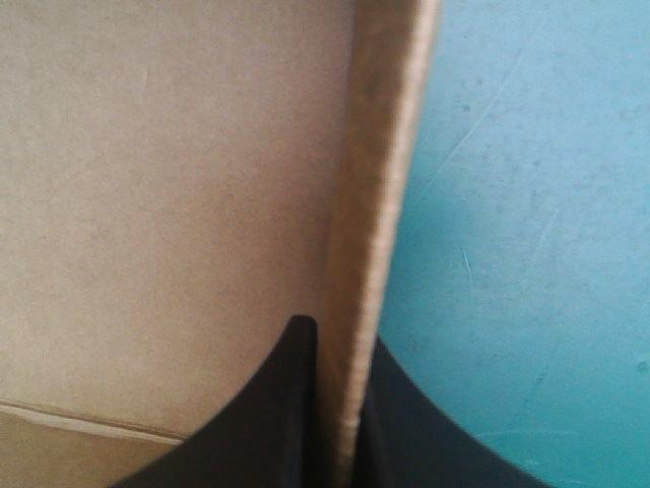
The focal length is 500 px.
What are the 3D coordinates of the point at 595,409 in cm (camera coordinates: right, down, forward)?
(10.4, 7.2, 19.4)

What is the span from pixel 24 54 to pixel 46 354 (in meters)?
0.120

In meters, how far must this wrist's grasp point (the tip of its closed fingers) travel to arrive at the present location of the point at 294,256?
0.069

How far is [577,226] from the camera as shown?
18.1 centimetres

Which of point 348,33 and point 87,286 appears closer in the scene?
point 348,33

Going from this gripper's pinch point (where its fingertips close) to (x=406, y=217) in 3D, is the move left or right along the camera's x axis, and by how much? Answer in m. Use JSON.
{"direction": "right", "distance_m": 0.030}

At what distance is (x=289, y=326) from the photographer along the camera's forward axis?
0.362 feet

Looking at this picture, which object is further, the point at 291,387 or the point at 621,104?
the point at 621,104

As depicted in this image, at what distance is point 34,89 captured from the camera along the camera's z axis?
190 millimetres

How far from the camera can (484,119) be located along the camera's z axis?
0.579ft

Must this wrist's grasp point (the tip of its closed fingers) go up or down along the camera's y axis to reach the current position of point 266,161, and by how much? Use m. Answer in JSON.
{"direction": "up", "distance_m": 0.054}

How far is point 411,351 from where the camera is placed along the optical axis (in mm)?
198

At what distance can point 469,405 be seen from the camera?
19.9 cm

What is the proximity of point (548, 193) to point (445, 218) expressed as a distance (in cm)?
3.7

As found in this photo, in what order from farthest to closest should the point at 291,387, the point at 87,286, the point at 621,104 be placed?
the point at 87,286
the point at 621,104
the point at 291,387

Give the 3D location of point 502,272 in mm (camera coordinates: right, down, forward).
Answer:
(66, 20, 187)

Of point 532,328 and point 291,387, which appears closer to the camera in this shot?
point 291,387

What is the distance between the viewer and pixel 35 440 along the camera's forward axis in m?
0.209

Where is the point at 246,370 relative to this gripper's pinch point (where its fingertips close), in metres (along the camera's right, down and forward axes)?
(-0.032, 0.027, 0.076)

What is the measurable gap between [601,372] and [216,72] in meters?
0.180

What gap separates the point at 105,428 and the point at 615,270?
21.0 cm

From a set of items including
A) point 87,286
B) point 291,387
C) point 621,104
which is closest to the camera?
point 291,387

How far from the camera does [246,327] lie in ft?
0.643

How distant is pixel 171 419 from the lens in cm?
20.6

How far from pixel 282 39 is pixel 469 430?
0.165 metres

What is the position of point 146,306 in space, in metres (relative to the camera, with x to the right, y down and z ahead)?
(-0.071, 0.035, 0.203)

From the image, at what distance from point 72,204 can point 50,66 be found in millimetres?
52
